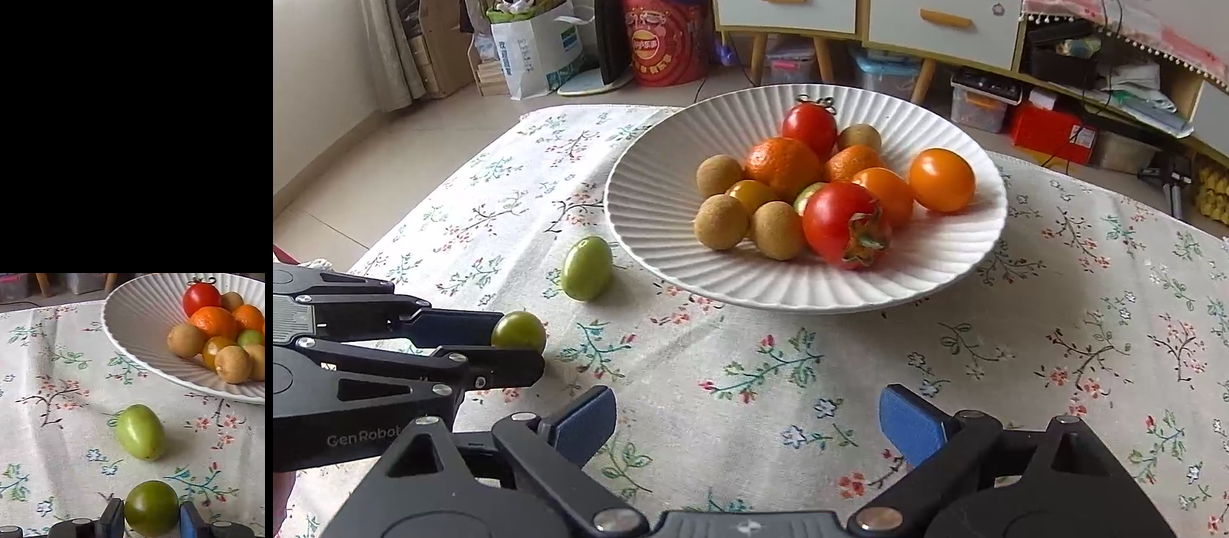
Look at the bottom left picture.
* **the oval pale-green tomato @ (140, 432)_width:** 3.5 centimeters
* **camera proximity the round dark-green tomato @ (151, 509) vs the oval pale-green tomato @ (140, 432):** the round dark-green tomato
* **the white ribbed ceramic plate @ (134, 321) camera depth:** 26.0 centimeters
